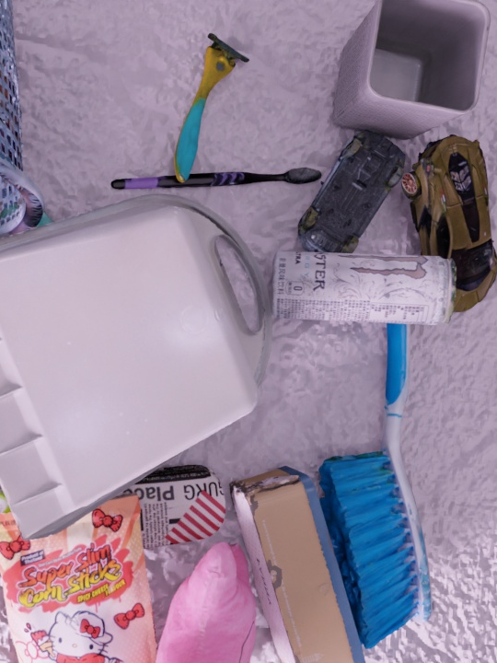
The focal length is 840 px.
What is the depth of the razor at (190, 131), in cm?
73.9
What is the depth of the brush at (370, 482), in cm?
73.6
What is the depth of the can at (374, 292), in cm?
71.4
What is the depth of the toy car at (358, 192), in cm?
74.4
